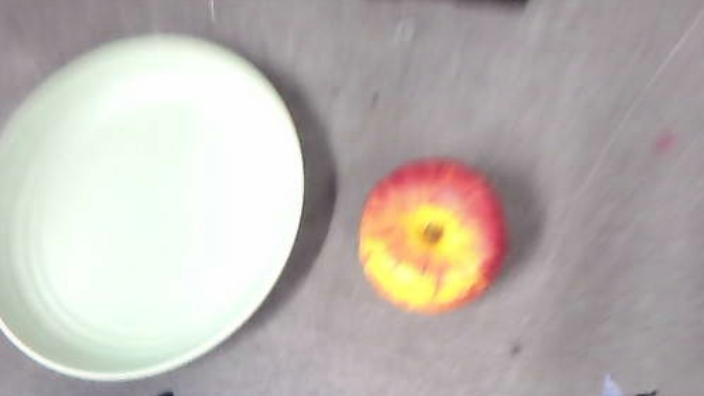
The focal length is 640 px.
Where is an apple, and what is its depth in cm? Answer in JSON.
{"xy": [433, 226], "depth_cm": 28.3}
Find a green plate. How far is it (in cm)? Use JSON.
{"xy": [140, 191], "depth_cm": 38.4}
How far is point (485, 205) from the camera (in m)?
0.28
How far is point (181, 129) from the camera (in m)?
0.39
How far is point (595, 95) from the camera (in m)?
0.34
